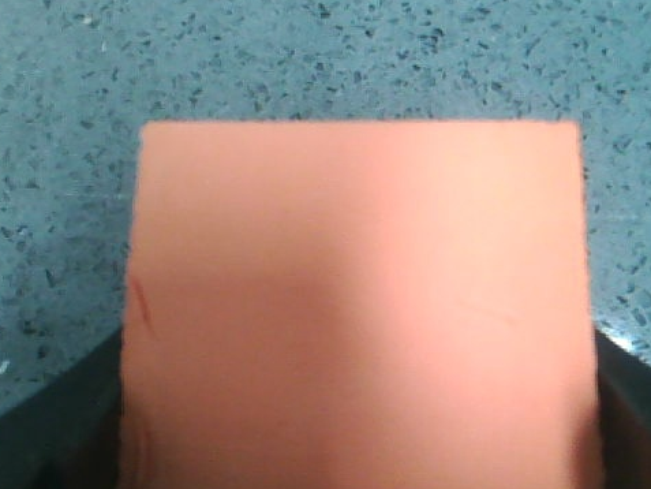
What's the z-distance of the spot at (264, 272) from the camera in millimetres? A rough figure will do. Don't use digits.
Answer:
eighty-nine millimetres
Distance of the spot at (8, 478) relative to the spot at (264, 272) in millimetres? A rough figure will do. Don't use digits.
Answer:
thirty-six millimetres
Which of the two, the spot at (53, 422) or the spot at (120, 288), is further from the camera?
Answer:
the spot at (120, 288)
Work out which of the spot at (104, 115) and the spot at (8, 478) is closer to the camera.
Answer:
the spot at (8, 478)
